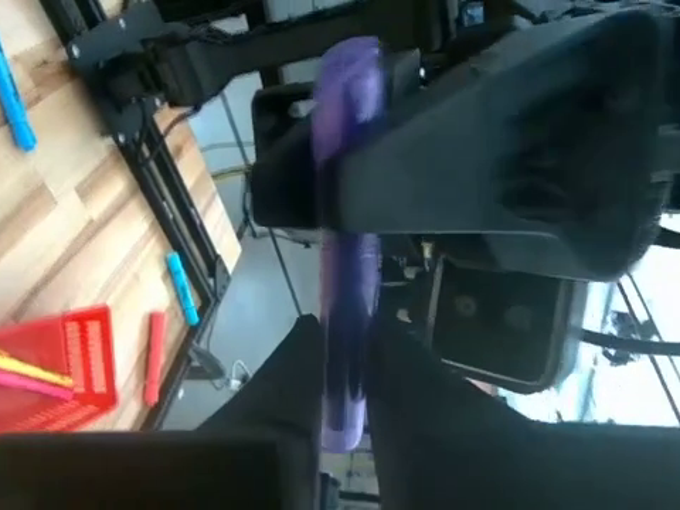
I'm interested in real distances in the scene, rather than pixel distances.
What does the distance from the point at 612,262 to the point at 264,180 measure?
8.2 centimetres

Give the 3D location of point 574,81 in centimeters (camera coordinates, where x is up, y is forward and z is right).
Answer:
(3.7, 10.4, 5.0)

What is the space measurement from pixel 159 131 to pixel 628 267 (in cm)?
64.0

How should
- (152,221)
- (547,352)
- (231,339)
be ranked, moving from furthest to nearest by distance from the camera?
(231,339) > (152,221) > (547,352)

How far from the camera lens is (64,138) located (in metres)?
0.49

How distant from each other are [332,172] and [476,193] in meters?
0.03

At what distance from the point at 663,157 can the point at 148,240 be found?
2.029ft

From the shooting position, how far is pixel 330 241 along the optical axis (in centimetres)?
8.7

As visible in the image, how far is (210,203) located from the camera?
31.46 inches

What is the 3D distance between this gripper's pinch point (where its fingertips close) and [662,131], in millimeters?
87

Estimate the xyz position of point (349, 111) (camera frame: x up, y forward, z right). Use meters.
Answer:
(0.026, 0.084, 0.001)

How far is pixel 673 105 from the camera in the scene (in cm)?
11.6

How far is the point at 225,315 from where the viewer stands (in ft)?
8.59

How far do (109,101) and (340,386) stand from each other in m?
0.56

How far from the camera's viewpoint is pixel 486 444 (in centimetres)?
4.9

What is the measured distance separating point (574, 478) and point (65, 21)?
0.61 metres

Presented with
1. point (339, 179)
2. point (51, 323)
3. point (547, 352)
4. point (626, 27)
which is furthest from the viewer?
point (51, 323)

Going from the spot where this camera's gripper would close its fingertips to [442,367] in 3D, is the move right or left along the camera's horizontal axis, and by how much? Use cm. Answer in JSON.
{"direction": "right", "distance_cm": 1.7}

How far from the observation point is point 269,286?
10.761ft

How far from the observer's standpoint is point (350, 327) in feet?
0.30

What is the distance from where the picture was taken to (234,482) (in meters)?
0.04

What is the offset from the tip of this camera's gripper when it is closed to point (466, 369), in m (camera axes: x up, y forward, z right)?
(-0.023, 0.063, 0.046)

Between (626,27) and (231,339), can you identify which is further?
(231,339)

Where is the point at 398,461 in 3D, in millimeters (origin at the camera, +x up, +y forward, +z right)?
(-32, 72, 9)

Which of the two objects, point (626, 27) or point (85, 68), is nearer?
point (626, 27)

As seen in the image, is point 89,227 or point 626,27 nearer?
point 626,27

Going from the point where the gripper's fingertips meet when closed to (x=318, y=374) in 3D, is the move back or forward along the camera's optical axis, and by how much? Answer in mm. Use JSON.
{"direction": "back", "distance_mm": 36}
